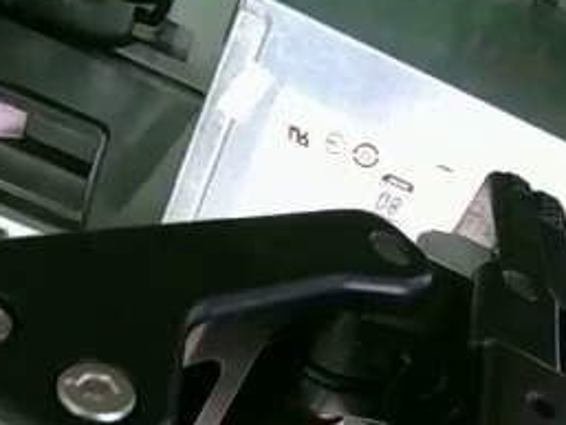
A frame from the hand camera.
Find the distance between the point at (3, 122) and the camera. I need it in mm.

239 mm.

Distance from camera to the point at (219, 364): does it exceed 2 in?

Yep.

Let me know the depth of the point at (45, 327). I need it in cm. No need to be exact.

8 cm.

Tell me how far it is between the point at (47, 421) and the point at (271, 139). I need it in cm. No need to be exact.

16 cm.

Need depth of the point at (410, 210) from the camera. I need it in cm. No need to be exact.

22 cm.

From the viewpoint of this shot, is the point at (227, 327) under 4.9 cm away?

Nope.

